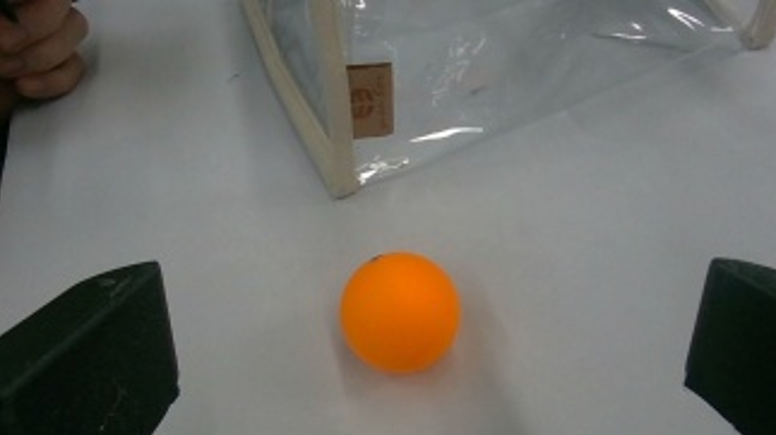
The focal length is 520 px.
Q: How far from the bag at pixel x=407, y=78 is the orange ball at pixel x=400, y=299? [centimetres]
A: 16.9 centimetres
